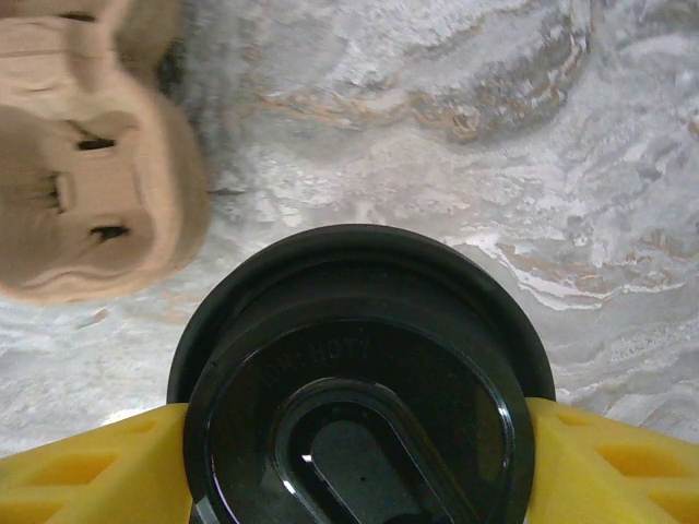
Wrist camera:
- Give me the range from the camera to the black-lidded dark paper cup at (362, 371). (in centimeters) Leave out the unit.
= 8.0
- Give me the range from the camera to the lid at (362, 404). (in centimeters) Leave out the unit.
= 7.9
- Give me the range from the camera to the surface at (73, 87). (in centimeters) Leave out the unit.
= 18.6
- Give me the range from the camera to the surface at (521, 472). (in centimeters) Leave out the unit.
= 8.0
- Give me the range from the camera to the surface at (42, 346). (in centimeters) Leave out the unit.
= 28.5
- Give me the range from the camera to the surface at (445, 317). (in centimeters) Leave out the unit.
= 7.8
